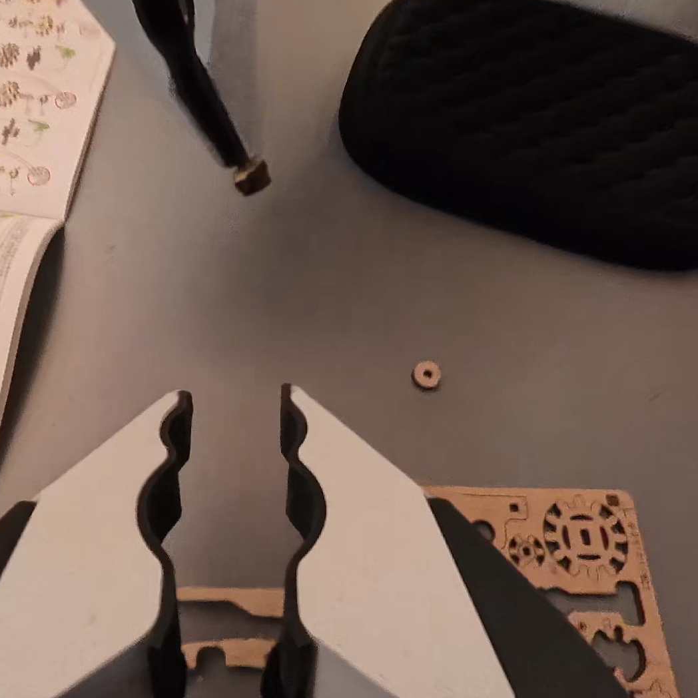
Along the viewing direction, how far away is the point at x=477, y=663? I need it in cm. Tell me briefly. The z-distance from the camera to the point at x=477, y=663 is 6.6 centimetres.
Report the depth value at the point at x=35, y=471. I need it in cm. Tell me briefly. Along the camera's viewing axis, the point at x=35, y=471 is 17.1 centimetres out.
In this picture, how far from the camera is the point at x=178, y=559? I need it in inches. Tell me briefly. The point at x=178, y=559 sits 6.6 inches from the camera.
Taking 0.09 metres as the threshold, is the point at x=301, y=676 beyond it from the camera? no
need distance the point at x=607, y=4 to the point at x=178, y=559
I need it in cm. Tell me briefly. The straight-line distance between the point at x=607, y=4 and the point at x=178, y=559 is 36.0 centimetres.
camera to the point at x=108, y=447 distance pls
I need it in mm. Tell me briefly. The point at x=108, y=447 sits 99 millimetres from the camera.
